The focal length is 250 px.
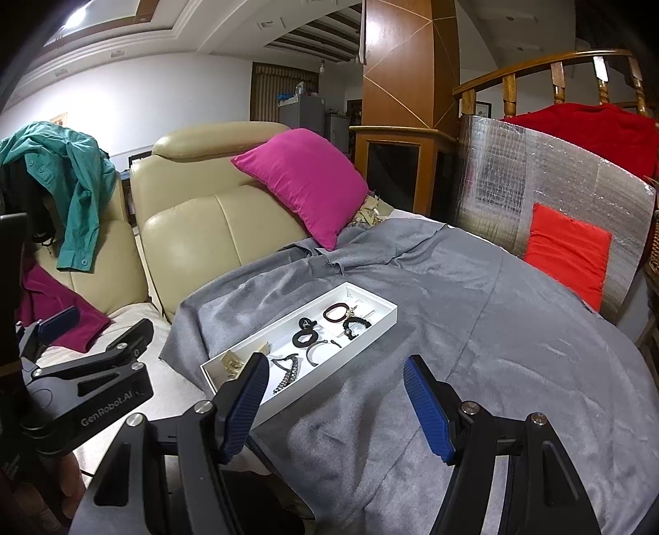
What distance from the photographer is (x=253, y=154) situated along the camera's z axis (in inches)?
24.31

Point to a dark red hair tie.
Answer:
(336, 313)

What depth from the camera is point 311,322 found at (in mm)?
476

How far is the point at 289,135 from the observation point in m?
0.694

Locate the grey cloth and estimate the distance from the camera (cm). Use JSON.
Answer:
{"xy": [474, 329], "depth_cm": 48.2}

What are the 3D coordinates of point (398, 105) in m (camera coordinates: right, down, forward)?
(0.286, -0.812, 0.868)

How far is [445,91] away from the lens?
0.805m

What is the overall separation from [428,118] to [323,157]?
20.47 inches

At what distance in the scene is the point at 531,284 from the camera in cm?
63.3

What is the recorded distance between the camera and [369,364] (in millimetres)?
401

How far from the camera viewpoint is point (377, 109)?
0.944 m

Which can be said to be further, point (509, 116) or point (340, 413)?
point (509, 116)

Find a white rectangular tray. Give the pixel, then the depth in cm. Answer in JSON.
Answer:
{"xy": [373, 298], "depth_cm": 49.3}

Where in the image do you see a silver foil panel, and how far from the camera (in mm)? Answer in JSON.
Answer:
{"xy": [536, 194], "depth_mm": 778}

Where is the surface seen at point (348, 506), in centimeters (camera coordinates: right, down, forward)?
(1.8, 27.0, 22.8)

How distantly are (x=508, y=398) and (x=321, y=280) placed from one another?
51.4 cm

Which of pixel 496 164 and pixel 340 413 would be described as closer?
pixel 340 413

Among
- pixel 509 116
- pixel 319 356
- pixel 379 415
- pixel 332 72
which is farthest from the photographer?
pixel 332 72

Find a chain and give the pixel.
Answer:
[288,377]

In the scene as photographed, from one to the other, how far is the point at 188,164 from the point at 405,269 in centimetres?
74.6

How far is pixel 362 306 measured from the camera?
0.512 meters

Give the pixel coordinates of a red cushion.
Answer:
(569, 251)

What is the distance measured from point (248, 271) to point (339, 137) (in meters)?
4.756
